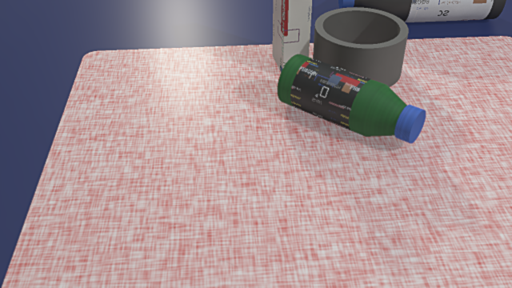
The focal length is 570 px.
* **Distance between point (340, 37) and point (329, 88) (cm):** 14 cm
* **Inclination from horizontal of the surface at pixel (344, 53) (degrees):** 90 degrees
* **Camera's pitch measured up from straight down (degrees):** 53 degrees
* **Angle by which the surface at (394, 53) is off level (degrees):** 90 degrees
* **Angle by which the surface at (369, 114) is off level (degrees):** 69 degrees
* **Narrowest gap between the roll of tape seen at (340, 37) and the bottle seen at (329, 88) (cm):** 2 cm
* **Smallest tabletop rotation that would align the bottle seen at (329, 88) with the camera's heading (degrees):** 52 degrees
